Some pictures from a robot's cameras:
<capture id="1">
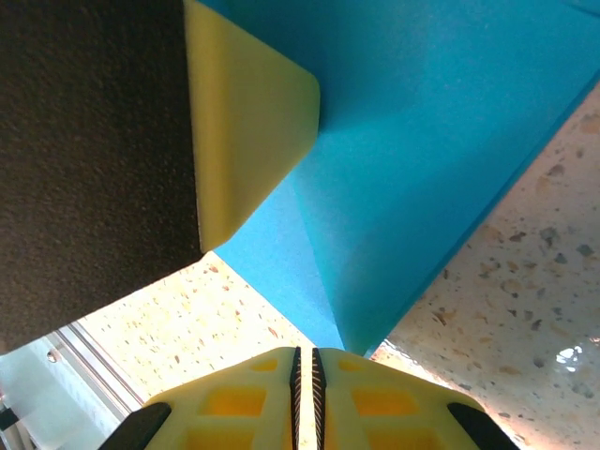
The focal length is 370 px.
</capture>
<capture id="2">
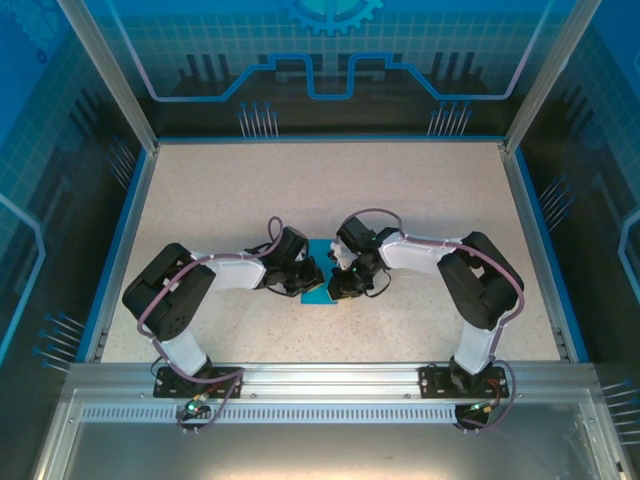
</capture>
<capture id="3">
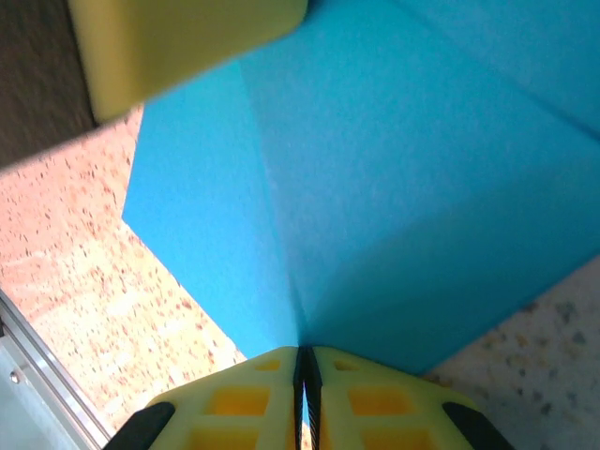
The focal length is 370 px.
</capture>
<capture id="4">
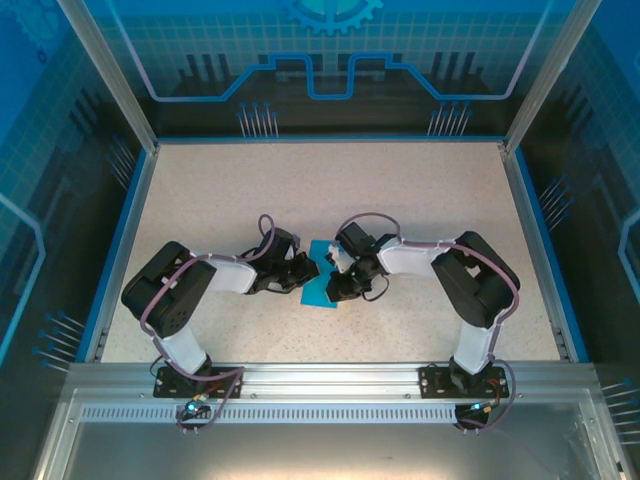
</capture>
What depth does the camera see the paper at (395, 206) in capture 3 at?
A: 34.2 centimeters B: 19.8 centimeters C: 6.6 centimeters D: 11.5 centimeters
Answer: C
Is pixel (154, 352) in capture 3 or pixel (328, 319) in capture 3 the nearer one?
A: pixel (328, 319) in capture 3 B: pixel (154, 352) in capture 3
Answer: A
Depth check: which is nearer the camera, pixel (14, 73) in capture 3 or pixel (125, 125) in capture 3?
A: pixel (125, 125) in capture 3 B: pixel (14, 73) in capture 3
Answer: B
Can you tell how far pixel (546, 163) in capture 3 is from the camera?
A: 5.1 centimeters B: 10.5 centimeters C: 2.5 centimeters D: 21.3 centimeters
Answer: A
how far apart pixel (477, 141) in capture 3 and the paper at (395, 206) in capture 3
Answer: 1.7 centimeters
